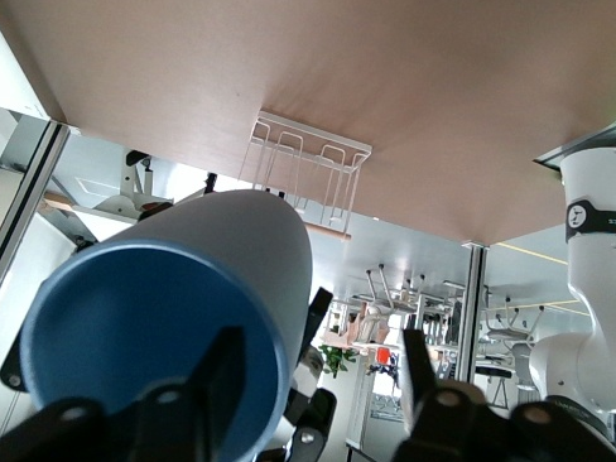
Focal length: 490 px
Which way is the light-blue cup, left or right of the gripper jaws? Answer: left
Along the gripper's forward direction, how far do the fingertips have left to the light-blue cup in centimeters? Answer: 2.6
